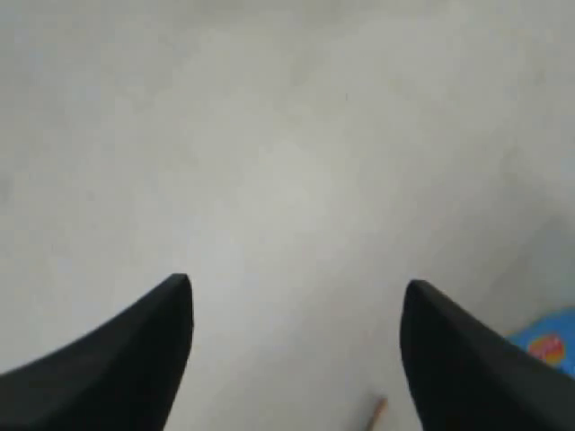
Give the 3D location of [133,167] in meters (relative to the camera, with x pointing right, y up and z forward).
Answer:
(-0.106, 0.021, 0.310)

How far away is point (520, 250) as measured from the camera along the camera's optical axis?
0.974 feet

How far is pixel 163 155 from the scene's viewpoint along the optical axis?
0.311 m

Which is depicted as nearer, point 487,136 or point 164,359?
point 164,359

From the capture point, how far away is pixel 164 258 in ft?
0.982

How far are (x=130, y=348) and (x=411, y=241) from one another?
24.7 centimetres

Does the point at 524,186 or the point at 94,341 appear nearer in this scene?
the point at 94,341

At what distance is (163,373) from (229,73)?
25.6cm

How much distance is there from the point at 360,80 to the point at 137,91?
159 millimetres

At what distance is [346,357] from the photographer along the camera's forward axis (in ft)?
0.941

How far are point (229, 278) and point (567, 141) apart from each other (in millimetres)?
249

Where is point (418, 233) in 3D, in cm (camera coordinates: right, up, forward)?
(8.9, -2.4, 29.9)

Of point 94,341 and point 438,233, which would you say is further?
point 438,233

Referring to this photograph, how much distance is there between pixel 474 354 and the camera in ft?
0.264

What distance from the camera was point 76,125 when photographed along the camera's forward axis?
0.315m

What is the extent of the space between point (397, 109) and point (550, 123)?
0.105 m

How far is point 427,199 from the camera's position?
30.3 centimetres

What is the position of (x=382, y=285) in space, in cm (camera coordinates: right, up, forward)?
(6.4, -5.9, 29.4)

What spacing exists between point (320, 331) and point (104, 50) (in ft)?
0.817

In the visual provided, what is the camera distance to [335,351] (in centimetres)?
28.7

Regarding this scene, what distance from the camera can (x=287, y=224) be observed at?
301mm
